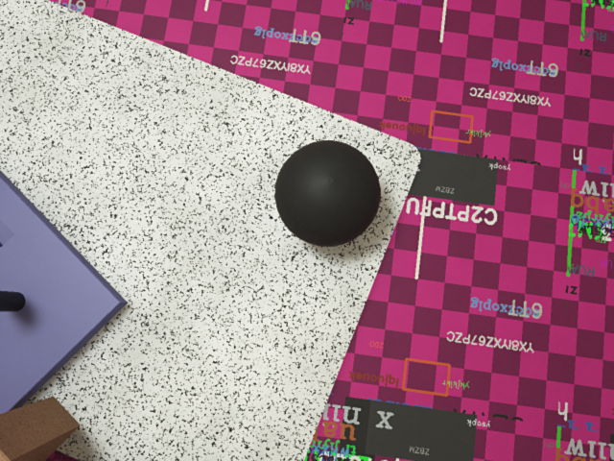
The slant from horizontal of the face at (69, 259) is 1 degree.
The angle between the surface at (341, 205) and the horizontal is 25 degrees.
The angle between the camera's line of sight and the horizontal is 81 degrees.
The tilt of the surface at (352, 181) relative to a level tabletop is 23 degrees.
